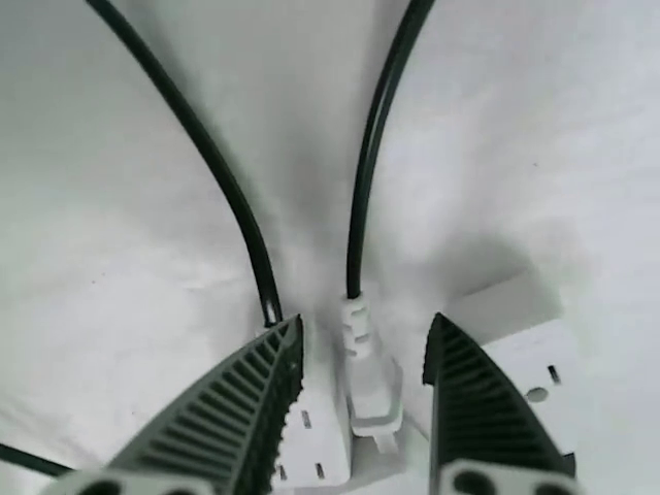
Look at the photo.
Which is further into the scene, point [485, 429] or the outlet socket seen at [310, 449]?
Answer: The outlet socket seen at [310, 449]
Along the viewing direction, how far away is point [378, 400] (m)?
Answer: 0.133m
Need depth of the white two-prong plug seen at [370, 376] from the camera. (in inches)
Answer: 5.1in
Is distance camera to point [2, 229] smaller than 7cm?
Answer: No
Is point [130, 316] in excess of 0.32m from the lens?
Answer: No
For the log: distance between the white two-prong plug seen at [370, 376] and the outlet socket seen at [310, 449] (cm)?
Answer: 3.1cm
